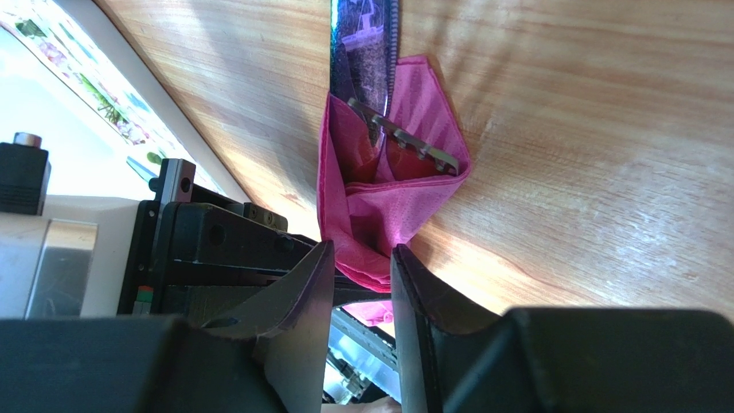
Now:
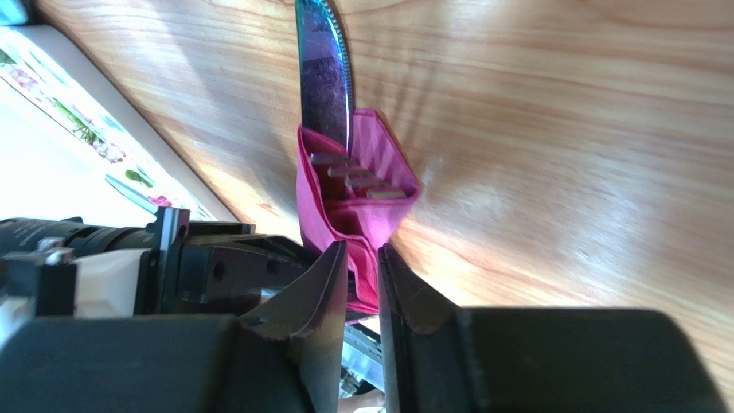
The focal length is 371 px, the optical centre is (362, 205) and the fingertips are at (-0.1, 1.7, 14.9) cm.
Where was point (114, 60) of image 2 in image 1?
[144, 31]
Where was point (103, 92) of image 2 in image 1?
[131, 67]
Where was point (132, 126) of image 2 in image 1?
[158, 105]
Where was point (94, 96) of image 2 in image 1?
[122, 72]
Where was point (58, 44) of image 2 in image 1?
[90, 14]
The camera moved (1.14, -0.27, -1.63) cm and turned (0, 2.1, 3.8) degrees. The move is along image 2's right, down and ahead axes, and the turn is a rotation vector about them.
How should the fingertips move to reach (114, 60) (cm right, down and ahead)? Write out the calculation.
In image 1: (144, 31)
Lens distortion: small
With the camera's turn undone = (144, 31) rotated by (0, -2.1, -3.8) degrees = (114, 43)
Shift in y = 43 - 60 = -17 px
Pixels from centre = 43 - 205 = -162 px
Depth = (focal length × move down - pixels from centre × move ahead) / shift = (371 × (-0.27) - (-162) × (-1.63)) / (-17) = (-100.17 - 264.06) / (-17) = -364.23 / (-17) = 21.4 cm
Right of the camera ≈ -14.5 cm
Down from the camera ≈ -8.5 cm
From the fingertips = (right, down, depth) - fingertips = (-14.5, -8.5, 21.4) - (-0.1, 1.7, 14.9) = (-14.4, -10.2, 6.5) cm
Would the fingertips close on that exact spot? no
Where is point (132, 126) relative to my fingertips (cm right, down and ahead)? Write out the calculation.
In image 1: (158, 105)
Lens distortion: small
With the camera's turn undone = (158, 105) rotated by (0, -2.1, -3.8) degrees = (134, 117)
Shift in y = 117 - 126 = -9 px, too small to triangulate
Estimated depth ≈ 25.1 cm
Right of the camera = (x - centre x) × depth / focal length = (132 - 362) × 25.1 / 371 = -15.6 cm
Down from the camera = (y - centre y) × depth / focal length = (126 - 205) × 25.1 / 371 = -5.3 cm
From the fingertips = (right, down, depth) - fingertips = (-15.6, -5.3, 25.1) - (-0.1, 1.7, 14.9) = (-15.5, -7.0, 10.2) cm
Would the fingertips close on that exact spot? no
